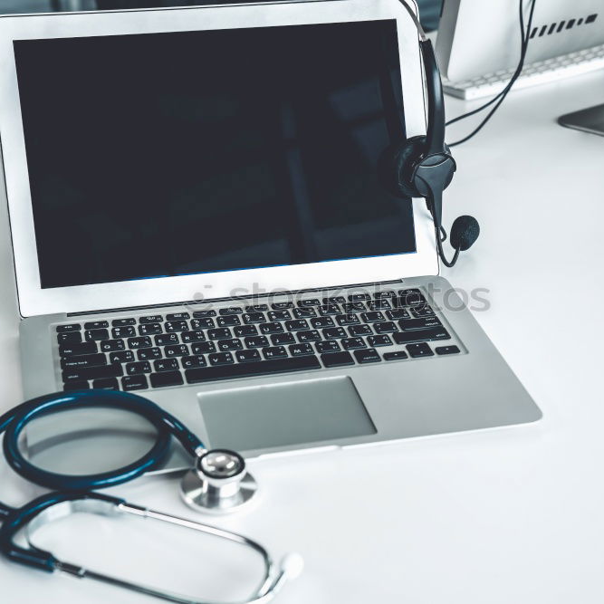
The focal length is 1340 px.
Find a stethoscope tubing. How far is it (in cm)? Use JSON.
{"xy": [71, 481], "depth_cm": 80.9}
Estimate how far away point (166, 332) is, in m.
0.961
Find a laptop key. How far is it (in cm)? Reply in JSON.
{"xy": [252, 369], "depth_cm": 92.7}
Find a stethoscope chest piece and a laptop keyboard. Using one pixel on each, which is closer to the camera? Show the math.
Stethoscope chest piece: pixel (218, 484), depth ≈ 81.3 cm
Laptop keyboard: pixel (248, 340), depth ≈ 95.6 cm
Compare the depths: 81.3 < 95.6
Answer: stethoscope chest piece
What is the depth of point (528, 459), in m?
0.863
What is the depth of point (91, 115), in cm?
99.0
